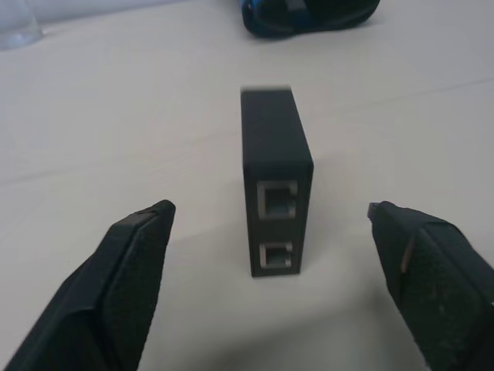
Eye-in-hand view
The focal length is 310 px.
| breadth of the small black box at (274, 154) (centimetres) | 2 |
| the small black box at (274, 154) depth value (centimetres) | 9 |
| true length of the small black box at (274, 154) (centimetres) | 7 |
